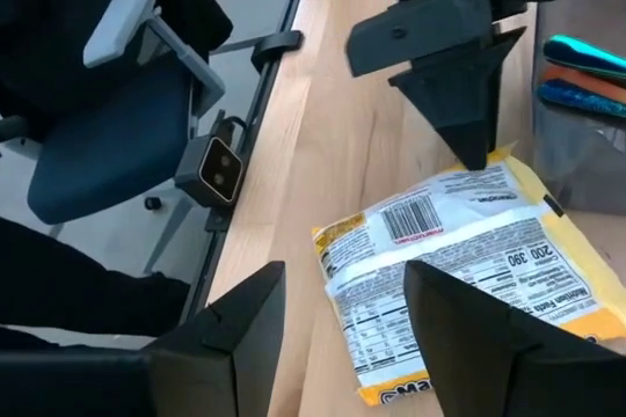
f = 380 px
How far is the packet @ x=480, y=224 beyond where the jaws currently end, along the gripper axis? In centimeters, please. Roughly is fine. 9 centimeters
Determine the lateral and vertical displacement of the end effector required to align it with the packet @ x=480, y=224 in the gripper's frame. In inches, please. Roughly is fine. Right 3 inches / down 1 inch
